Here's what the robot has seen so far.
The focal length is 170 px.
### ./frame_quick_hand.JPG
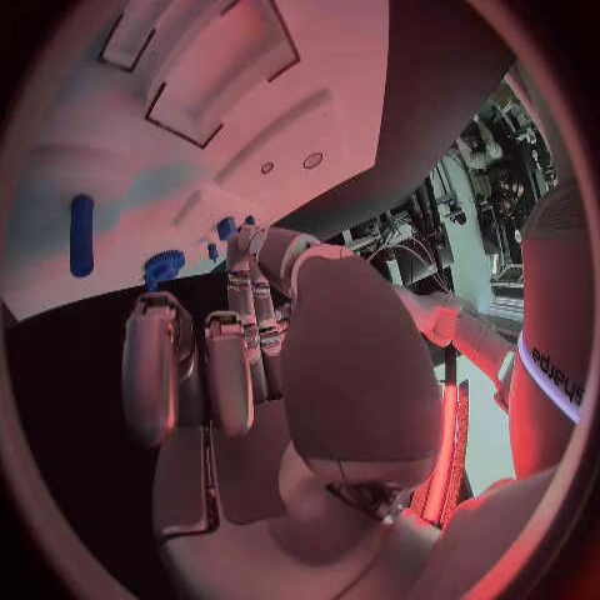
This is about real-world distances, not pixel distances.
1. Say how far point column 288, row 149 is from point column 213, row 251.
153 millimetres
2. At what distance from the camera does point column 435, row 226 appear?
477 millimetres
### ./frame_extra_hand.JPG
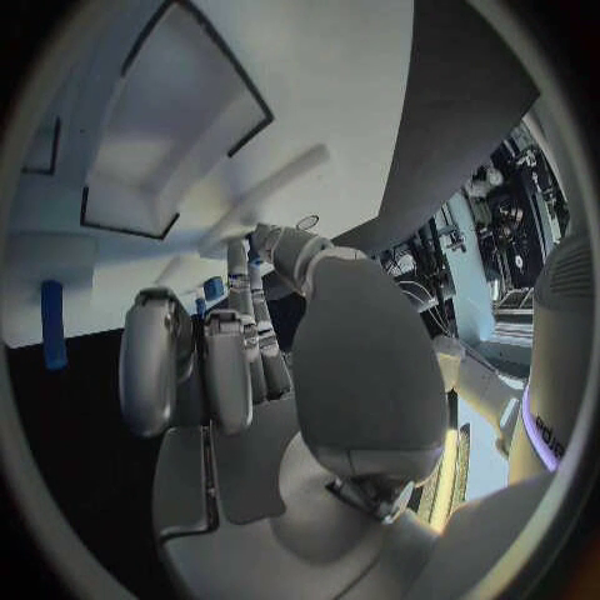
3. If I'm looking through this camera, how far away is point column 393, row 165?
113 millimetres
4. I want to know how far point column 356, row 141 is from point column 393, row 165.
60 millimetres
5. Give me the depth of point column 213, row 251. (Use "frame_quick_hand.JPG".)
218 millimetres
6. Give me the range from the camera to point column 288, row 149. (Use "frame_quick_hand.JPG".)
128 millimetres
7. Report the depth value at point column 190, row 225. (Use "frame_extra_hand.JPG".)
90 millimetres
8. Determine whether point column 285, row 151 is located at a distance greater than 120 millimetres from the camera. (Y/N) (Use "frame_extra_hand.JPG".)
N
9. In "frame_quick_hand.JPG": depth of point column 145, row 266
177 millimetres
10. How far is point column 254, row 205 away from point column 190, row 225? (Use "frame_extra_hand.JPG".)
42 millimetres
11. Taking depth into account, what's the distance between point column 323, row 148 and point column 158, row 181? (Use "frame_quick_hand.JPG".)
151 millimetres
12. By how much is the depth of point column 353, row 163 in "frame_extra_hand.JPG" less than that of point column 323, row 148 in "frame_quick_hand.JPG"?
46 millimetres
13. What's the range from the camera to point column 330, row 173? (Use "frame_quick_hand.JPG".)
195 millimetres
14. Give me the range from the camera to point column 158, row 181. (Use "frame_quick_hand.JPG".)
89 millimetres
